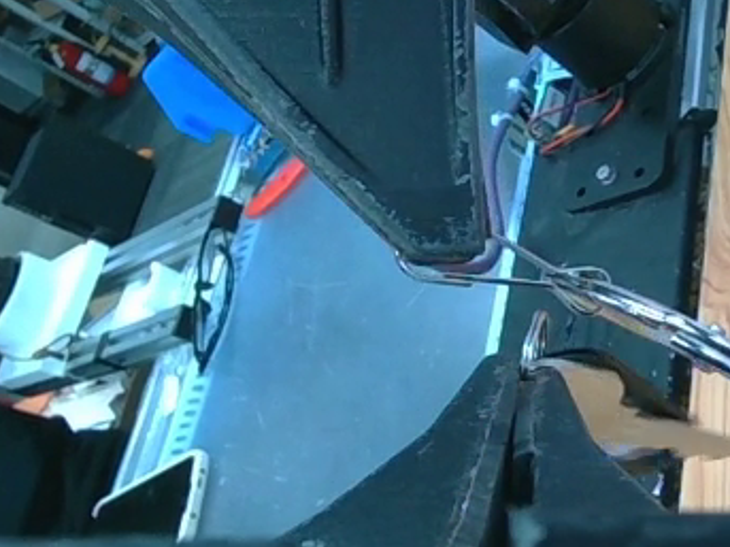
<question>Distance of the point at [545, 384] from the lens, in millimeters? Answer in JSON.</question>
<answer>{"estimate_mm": 129}</answer>
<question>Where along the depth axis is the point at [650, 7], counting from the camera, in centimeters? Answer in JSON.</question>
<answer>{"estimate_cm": 47.9}</answer>
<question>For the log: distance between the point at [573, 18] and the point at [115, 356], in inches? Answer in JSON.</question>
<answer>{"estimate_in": 25.3}</answer>
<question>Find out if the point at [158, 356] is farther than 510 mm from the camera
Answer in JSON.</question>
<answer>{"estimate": true}</answer>
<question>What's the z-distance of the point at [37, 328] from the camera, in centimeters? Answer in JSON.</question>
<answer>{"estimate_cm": 110.5}</answer>
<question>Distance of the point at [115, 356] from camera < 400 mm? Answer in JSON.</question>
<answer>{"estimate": false}</answer>
